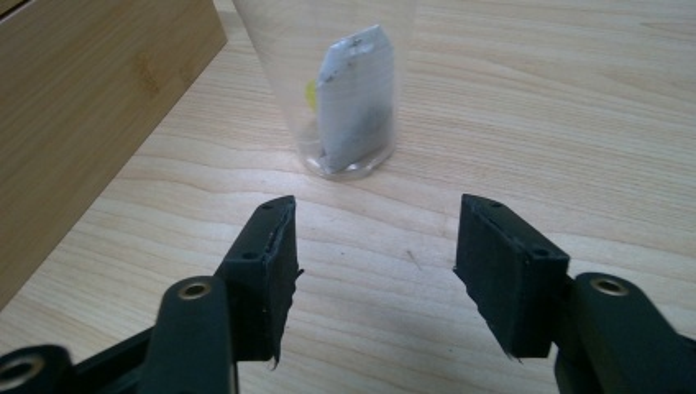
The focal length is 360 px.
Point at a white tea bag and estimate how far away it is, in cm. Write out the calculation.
Pixel: (353, 99)
Edge pixels: (315, 99), (391, 99)
Size in the image = 391 - 315 = 76 px
Real size ~ 3.0 cm
Distance = focal length * real size / size in the image = 360 * 3.0 / 76 = 14.2 cm
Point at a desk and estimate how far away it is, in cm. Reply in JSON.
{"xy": [575, 123], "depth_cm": 17.5}
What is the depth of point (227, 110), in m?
0.199
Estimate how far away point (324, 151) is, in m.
0.155
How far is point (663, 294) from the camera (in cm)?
12.7
